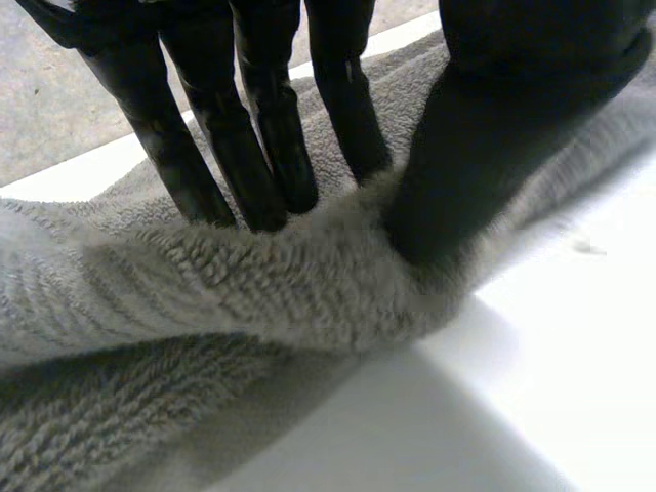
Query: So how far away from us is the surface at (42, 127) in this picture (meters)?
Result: 0.591
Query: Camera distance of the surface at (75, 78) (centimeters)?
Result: 58.9
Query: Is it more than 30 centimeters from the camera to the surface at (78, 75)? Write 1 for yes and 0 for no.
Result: 1
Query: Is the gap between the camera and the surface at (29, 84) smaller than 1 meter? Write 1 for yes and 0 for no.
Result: 1
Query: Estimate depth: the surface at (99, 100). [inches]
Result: 24.2
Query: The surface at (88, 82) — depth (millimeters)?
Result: 599
